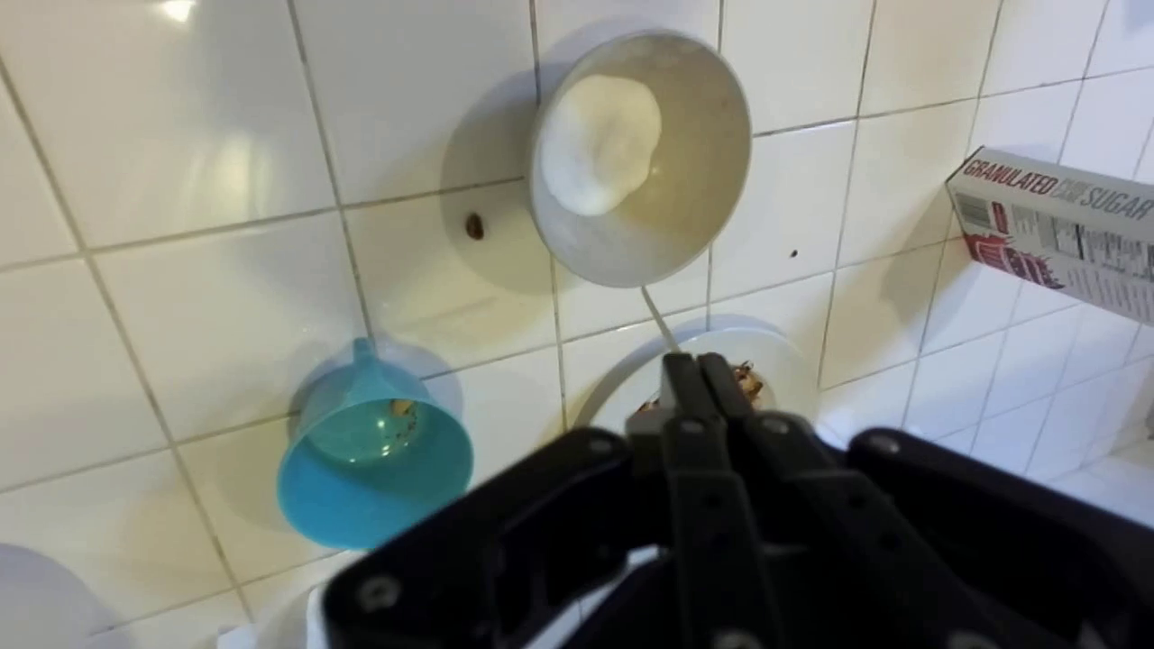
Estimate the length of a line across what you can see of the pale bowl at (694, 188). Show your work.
Real span ~ 12.3 cm
Opposite edges: (558, 259), (720, 57)
Apparent span = sqrt((720 - 558)**2 + (259 - 57)**2) = 259 px
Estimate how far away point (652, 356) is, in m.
0.460
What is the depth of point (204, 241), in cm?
31.5
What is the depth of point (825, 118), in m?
0.429
